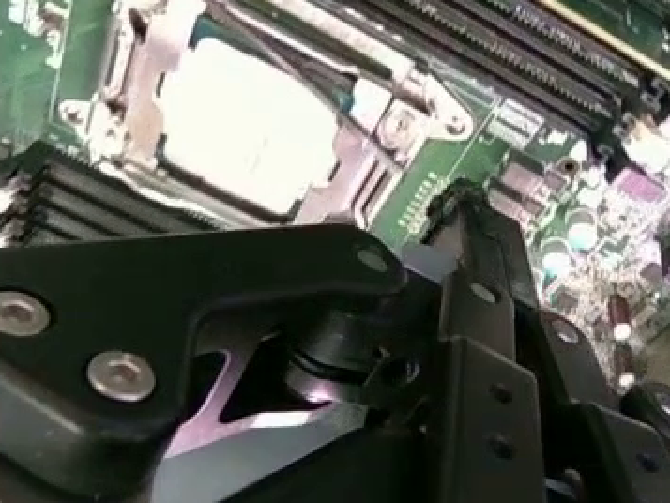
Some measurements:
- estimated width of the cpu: 4.7 centimeters
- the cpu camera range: 19.7 centimeters
